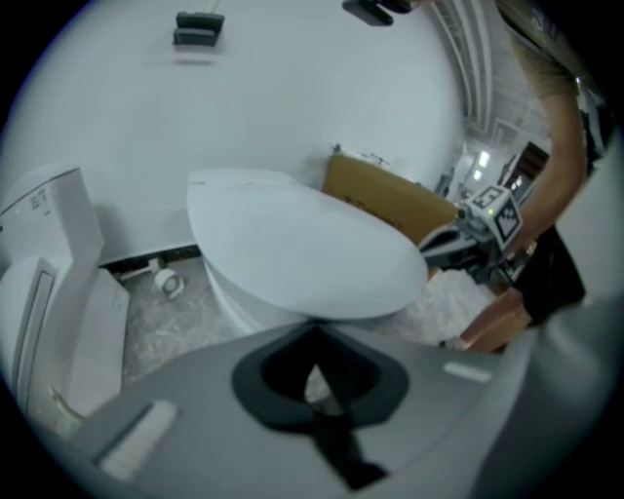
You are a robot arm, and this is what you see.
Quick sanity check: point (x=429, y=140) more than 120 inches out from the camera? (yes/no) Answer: No
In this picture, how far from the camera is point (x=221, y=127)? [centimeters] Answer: 44.8 centimeters
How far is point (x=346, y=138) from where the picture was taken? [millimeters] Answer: 812 millimeters
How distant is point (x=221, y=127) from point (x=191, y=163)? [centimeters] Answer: 20.1 centimeters
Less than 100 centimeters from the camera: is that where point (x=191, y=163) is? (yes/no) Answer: Yes
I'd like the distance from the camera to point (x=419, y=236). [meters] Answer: 0.529 meters
